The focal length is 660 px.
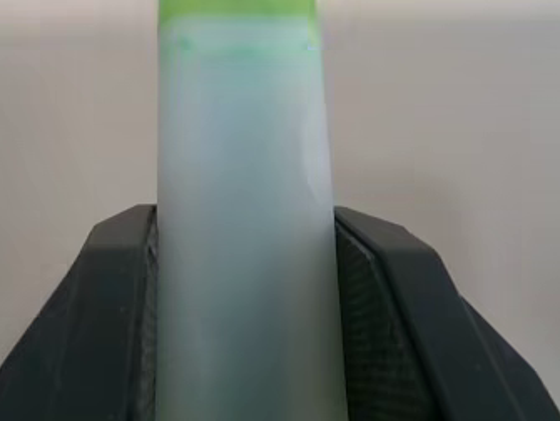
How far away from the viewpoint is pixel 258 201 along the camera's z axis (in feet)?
0.277

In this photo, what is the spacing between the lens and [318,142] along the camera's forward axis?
0.090 metres

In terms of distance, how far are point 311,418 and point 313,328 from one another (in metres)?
0.011

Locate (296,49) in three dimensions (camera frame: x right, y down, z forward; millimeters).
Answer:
(2, -22, 92)

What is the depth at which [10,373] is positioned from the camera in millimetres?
62

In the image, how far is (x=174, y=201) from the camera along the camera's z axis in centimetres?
8.6

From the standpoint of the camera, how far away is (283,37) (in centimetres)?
9.2

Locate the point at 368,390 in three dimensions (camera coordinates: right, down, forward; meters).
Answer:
(0.010, 0.020, 0.075)

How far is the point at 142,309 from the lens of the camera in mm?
68

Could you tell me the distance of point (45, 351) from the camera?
6.4cm

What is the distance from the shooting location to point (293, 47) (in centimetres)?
9.2

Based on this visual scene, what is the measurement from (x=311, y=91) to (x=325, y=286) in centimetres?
2.7

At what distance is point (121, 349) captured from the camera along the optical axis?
2.49 inches

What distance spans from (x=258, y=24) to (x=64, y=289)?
1.79 inches

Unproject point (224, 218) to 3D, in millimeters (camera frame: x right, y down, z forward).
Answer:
(-7, 1, 84)

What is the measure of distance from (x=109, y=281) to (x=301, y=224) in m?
0.026
